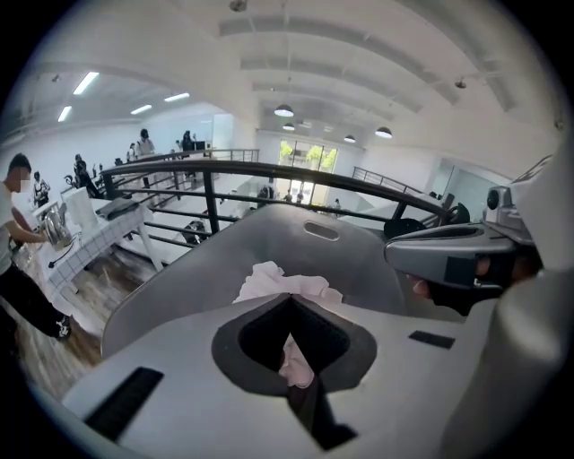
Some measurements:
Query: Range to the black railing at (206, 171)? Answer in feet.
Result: 2.5 feet.
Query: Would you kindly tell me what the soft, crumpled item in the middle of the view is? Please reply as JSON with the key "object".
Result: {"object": "cloth"}
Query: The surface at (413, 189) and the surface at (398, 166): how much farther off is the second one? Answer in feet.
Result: 2.1 feet.
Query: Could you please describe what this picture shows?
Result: A fisheye view from a gripper shows it over a grey surface in a bright, high-ceilinged indoor space, with people standing and working in the background.
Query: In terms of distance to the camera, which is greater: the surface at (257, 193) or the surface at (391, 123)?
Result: The surface at (257, 193).
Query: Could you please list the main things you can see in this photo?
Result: There is a gripper, a crumpled pale pink cloth, a smooth grey surface with a slot, dark railings, a cloth-covered table, several people and hanging lamps.
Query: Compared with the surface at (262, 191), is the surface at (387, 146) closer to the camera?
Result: Yes.
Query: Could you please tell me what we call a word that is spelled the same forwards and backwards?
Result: It is called a palindrome.
